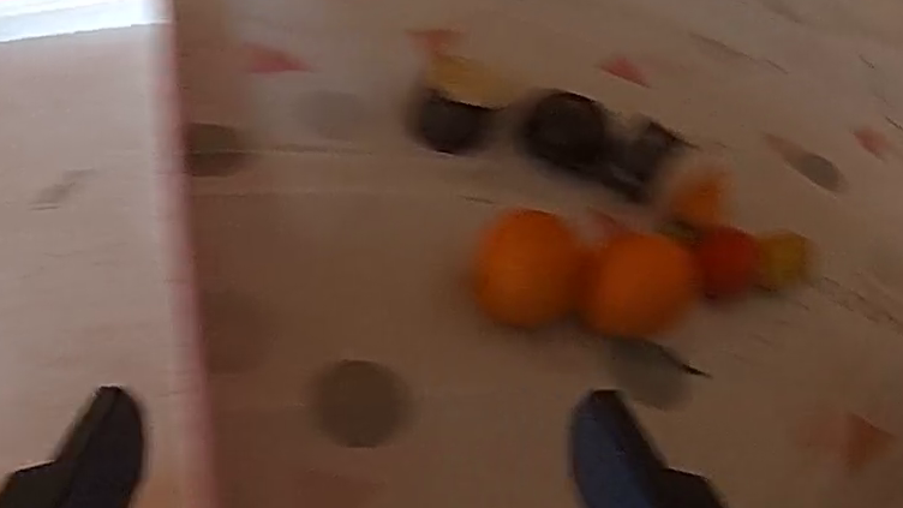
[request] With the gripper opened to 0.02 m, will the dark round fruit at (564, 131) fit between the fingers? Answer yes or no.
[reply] No.
